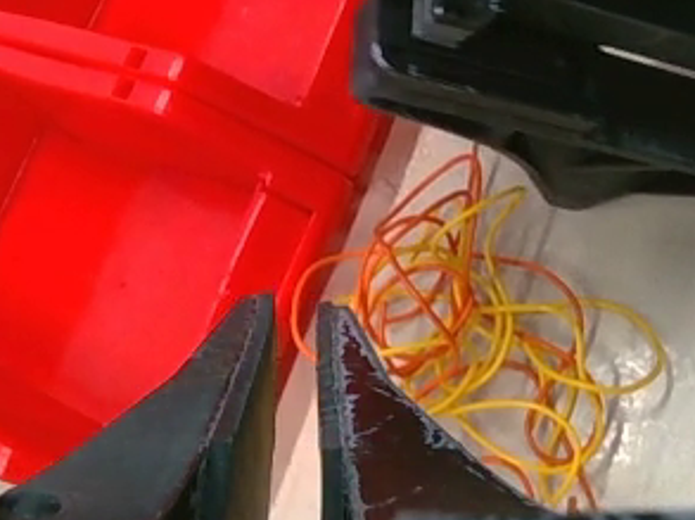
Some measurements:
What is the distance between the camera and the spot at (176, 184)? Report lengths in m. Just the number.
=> 0.357
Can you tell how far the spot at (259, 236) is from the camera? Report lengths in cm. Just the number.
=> 28.7
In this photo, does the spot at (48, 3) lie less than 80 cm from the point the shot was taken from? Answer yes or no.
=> Yes
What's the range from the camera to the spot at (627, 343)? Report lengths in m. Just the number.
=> 0.275
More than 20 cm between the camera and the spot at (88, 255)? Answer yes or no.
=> Yes
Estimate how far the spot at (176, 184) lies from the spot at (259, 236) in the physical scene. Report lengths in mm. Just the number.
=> 83
